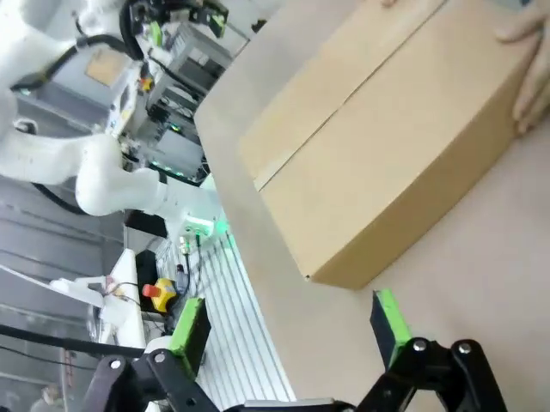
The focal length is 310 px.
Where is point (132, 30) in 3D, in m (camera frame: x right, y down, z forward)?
(-0.211, -0.270, 0.368)

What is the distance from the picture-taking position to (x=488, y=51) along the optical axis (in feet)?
0.677

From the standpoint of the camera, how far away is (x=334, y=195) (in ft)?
0.963

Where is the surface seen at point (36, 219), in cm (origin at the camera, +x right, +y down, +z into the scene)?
(-254.4, 6.1, 260.4)

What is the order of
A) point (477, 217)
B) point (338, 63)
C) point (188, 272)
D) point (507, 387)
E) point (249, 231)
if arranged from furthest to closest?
point (188, 272) > point (249, 231) > point (338, 63) > point (477, 217) > point (507, 387)

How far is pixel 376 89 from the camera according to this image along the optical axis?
0.292 metres

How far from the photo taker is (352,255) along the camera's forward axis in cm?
28.4

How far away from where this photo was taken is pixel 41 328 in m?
2.115

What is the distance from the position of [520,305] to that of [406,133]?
200 mm

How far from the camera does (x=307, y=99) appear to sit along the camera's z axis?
0.366 m

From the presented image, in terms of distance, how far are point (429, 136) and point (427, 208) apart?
74 millimetres

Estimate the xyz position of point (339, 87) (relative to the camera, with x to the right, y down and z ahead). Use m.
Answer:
(0.072, -0.145, 0.331)

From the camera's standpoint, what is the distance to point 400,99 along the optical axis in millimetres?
268

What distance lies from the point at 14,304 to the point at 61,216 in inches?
47.83

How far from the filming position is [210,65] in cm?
227.5

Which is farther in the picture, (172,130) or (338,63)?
(172,130)

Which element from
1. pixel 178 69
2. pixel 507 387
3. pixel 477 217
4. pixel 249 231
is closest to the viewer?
pixel 507 387

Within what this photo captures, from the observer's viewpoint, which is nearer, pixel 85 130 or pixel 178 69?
pixel 178 69

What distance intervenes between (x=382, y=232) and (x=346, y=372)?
0.592ft

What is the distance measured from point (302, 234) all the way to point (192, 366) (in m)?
0.201

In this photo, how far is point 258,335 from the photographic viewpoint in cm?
63.8

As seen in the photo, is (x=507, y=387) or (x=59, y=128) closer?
(x=507, y=387)

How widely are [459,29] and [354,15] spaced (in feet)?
0.538
